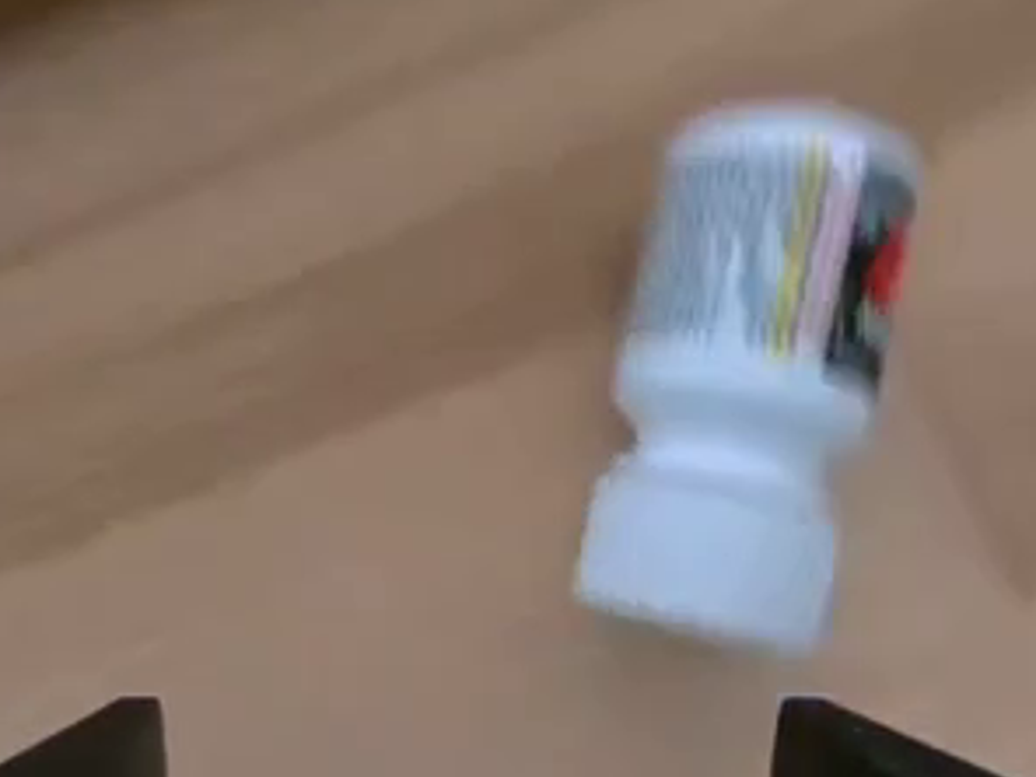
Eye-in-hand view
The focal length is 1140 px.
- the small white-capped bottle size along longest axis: 0.073 m
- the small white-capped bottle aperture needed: 0.034 m
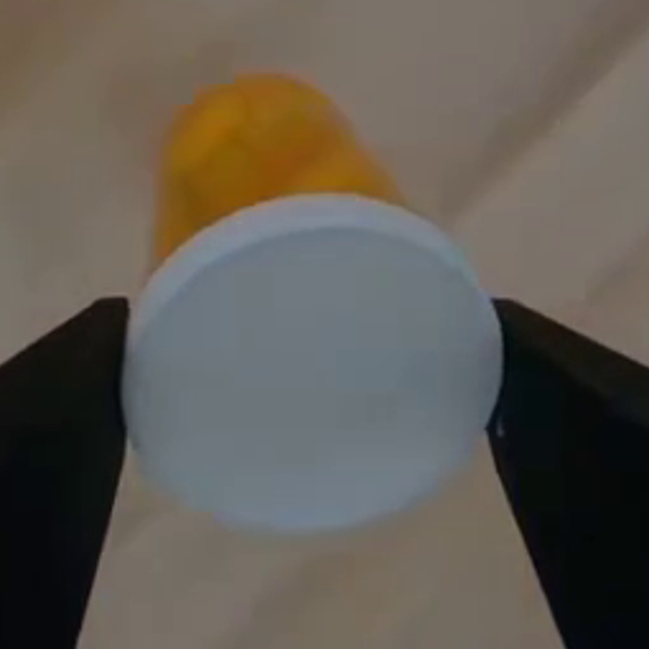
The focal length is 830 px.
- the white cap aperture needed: 0.042 m
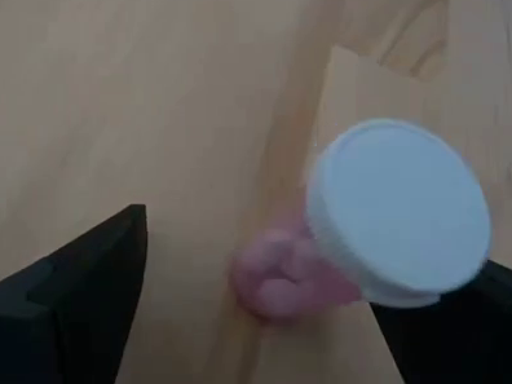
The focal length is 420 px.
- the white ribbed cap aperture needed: 0.026 m
